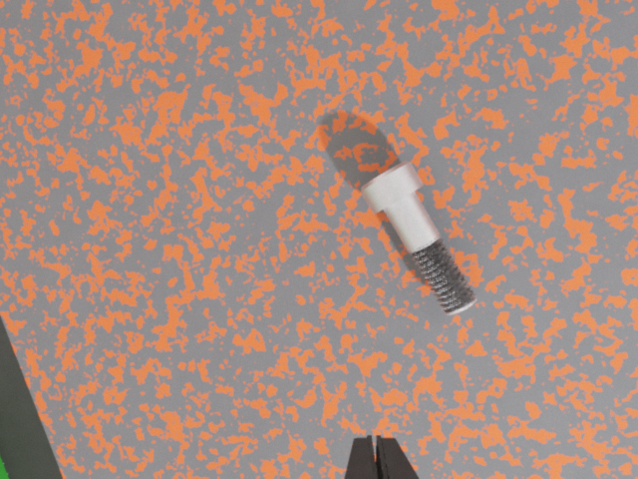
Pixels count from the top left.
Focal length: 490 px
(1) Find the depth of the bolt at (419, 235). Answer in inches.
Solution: About 8.1 in.
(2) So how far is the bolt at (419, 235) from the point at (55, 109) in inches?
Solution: About 7.7 in.
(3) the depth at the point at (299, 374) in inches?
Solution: About 9.7 in.
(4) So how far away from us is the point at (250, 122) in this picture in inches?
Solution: About 9.2 in.
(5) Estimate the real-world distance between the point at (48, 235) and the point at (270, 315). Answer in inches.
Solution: About 5.1 in.
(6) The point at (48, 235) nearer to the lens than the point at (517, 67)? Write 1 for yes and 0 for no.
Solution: 0
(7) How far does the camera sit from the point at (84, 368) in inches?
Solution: About 10.6 in.
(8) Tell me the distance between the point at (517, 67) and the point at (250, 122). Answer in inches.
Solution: About 4.8 in.
